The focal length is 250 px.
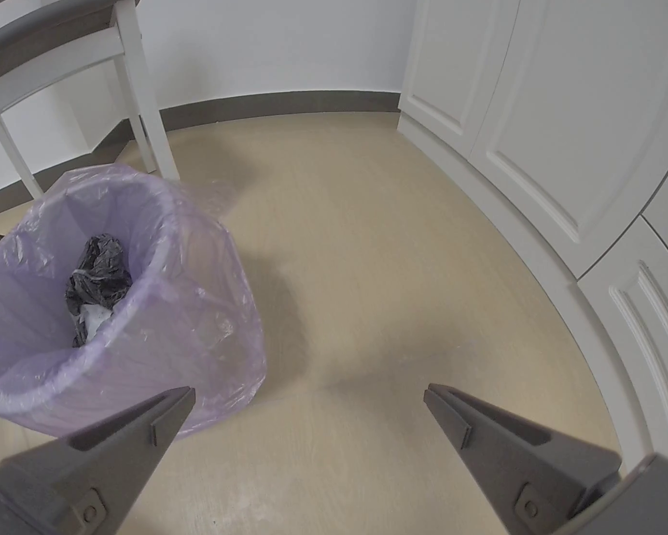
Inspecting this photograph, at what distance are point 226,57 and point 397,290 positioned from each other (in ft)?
3.12

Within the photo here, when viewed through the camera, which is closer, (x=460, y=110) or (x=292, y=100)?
(x=460, y=110)

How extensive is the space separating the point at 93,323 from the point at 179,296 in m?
0.18

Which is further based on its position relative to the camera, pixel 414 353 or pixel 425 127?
pixel 425 127

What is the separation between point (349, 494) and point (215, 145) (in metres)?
0.92

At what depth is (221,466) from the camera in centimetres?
23.8

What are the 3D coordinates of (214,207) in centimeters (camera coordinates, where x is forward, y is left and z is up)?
(52.0, 27.0, 13.8)

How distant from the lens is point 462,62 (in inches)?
19.87

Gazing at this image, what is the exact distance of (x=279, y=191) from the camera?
576 mm

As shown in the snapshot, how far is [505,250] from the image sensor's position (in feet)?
1.76

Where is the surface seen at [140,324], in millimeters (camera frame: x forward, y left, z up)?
(107, 101, -30)

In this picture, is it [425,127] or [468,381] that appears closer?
[468,381]

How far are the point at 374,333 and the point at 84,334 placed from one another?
383mm

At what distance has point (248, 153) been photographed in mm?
683

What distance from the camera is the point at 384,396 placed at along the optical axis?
0.32m

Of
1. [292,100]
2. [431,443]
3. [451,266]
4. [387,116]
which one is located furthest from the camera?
[387,116]

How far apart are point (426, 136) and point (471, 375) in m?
0.72

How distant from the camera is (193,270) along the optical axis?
14.5 cm

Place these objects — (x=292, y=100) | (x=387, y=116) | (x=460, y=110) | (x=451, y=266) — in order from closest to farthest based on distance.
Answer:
1. (x=451, y=266)
2. (x=460, y=110)
3. (x=292, y=100)
4. (x=387, y=116)

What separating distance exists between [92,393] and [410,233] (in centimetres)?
54.7

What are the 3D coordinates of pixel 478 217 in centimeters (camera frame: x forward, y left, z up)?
(60.0, -37.4, 12.7)

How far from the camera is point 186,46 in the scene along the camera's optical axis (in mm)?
588

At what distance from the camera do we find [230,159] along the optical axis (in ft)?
2.15
